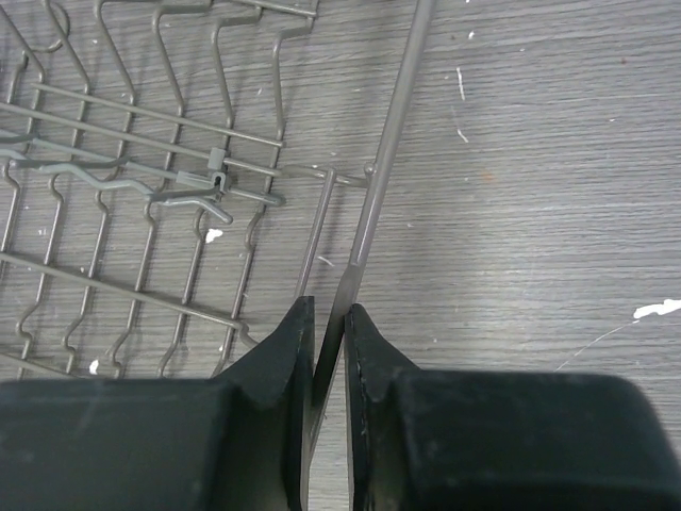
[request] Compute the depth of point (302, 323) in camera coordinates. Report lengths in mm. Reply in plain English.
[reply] The distance between the lens and point (302, 323) is 117 mm.
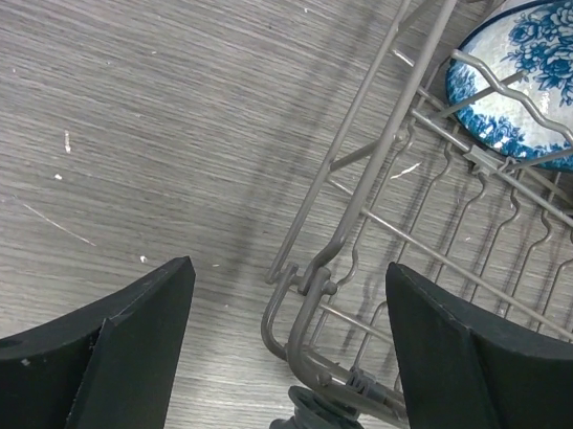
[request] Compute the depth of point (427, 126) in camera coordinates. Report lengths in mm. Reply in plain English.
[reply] The distance between the lens and point (427, 126) is 250 mm.
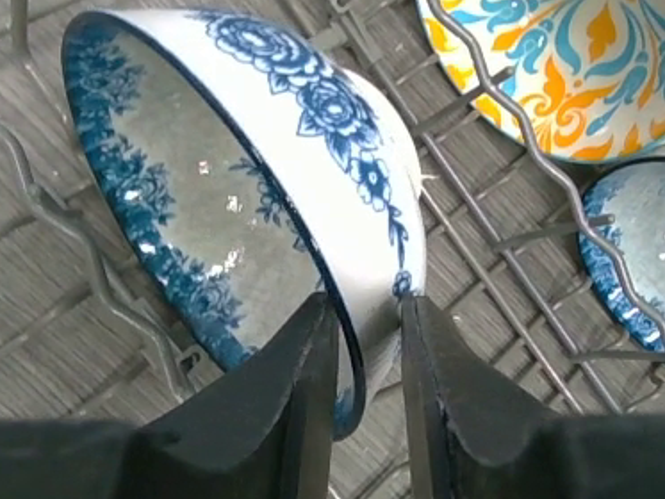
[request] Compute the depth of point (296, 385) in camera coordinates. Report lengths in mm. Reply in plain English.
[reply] The distance between the lens and point (296, 385) is 94 mm.
